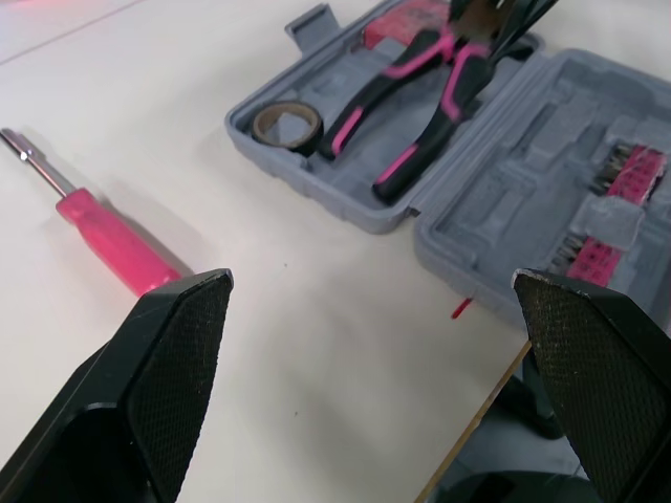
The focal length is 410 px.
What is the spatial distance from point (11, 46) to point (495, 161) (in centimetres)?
36.7

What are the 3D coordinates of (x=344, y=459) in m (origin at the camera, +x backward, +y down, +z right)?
(-0.152, 0.078, 0.003)

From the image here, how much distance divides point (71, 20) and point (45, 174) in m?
0.19

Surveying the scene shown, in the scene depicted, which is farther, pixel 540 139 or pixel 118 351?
pixel 540 139

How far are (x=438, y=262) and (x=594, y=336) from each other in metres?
0.11

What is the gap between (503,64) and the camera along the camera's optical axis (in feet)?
0.87

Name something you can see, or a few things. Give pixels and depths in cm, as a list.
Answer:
- tape roll (288,139): 23.6 cm

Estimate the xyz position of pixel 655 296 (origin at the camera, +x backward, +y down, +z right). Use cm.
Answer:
(-18.4, 2.1, 14.6)

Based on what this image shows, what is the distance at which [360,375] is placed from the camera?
16.9 cm

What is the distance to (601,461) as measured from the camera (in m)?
0.07

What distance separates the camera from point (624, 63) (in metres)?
0.29

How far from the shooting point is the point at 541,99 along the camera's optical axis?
248 millimetres

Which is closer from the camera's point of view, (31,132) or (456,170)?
(456,170)

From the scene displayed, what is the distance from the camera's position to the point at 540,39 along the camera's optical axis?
0.908 feet

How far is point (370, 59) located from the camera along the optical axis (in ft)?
0.92

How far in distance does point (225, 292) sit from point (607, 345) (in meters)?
0.08

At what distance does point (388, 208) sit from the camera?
0.689 feet

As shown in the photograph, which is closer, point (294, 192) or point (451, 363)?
point (451, 363)
